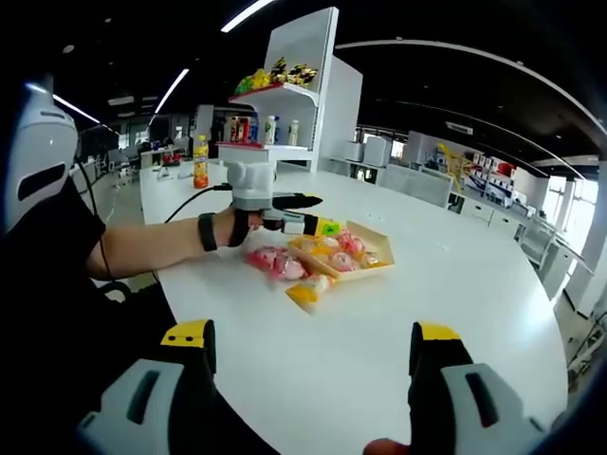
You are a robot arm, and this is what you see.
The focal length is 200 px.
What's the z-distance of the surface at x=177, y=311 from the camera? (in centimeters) 20.9 centimetres
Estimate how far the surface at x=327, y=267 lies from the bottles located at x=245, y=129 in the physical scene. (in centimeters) 132.7 centimetres
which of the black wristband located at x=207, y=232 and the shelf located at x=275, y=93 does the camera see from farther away the shelf
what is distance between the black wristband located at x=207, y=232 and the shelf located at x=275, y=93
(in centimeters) 108.0 centimetres
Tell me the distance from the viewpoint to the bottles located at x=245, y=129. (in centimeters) 125.5 centimetres
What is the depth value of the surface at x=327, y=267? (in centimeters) 30.1 centimetres
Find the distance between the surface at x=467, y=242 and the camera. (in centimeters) 54.0 centimetres
